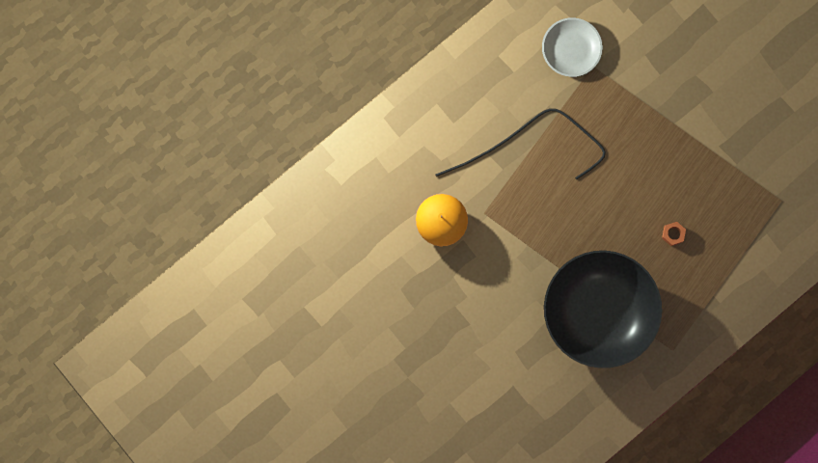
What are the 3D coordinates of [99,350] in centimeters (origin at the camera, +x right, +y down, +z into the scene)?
(-48.0, 18.5, 267.4)

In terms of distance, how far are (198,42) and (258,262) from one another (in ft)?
3.688

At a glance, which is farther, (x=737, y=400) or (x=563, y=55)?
(x=737, y=400)

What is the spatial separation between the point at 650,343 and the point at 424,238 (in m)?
0.377

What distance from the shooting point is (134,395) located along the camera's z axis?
266.3 centimetres

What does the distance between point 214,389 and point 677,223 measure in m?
0.758

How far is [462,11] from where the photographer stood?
12.076 feet

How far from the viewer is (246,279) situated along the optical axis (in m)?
2.681

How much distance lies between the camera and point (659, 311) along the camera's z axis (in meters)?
2.597

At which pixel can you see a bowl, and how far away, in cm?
[572,46], 270.5 cm

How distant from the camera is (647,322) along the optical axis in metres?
2.625

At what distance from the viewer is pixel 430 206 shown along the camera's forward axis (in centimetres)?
261.7

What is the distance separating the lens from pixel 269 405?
8.712 ft

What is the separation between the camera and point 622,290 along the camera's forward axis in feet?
8.704

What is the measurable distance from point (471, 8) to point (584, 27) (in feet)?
3.286

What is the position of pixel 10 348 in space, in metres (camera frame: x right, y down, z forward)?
(-0.838, 0.246, 3.620)

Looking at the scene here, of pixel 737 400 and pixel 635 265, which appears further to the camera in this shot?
pixel 737 400
